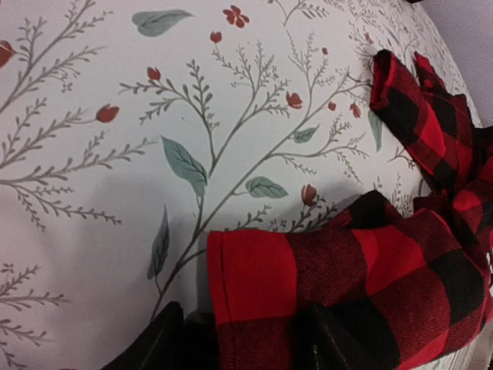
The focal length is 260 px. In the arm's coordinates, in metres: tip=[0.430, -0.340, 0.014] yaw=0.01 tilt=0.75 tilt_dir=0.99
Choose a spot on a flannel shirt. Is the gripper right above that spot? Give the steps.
Flannel shirt: pixel (389, 288)
Spot straight below the gripper: (244, 314)
Offset right in the image ≈ 0.057 m
Offset up in the image ≈ 0.005 m
Image right, in the arm's axes = (cos(yaw), sin(yaw)) = (cos(0.01), sin(0.01)) = (1.000, 0.010)
Image up, in the arm's axes = (-sin(yaw), cos(yaw)) = (-0.010, 1.000)
Move = offset right × image right + offset up × image up = 0.057 × (1.000, 0.010) + 0.005 × (-0.010, 1.000) = (0.057, 0.006) m
Goal = tip + move = (0.430, -0.340) + (0.057, 0.006) = (0.487, -0.334) m
Distance to move = √(0.057² + 0.006²) = 0.057 m
Lined up (within 0.02 m)? 0.057 ≥ 0.02, so no
